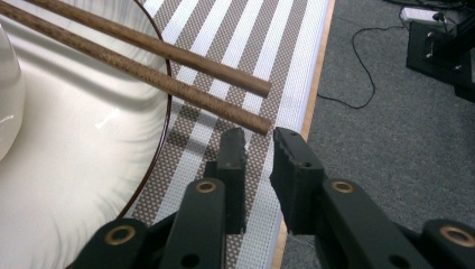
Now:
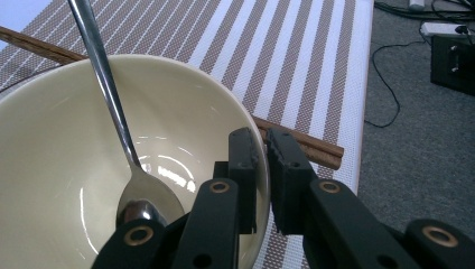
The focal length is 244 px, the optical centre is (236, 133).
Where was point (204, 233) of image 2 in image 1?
on the gripper
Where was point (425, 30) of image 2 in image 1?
[404, 16]
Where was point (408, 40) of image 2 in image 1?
[388, 25]
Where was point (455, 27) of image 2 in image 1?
[433, 14]
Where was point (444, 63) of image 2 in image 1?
[419, 49]
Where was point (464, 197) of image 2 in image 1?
[427, 177]
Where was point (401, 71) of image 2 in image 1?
[379, 54]
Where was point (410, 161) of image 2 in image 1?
[381, 143]
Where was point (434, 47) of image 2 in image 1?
[411, 33]
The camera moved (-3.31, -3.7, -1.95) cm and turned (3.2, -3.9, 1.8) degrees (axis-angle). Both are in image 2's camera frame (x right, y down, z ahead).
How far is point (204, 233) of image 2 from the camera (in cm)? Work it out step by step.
In image 1: it moves with the camera, so can't triangulate
Depth by eye ≈ 5.3 cm
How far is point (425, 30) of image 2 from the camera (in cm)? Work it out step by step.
In image 1: (404, 16)
Lens distortion: small
With the camera's turn undone = (404, 16) rotated by (-3.2, 3.9, -1.8) degrees = (421, 21)
Disparity in y = 21 - 30 = -9 px, too small to triangulate
Depth by eye ≈ 116.5 cm
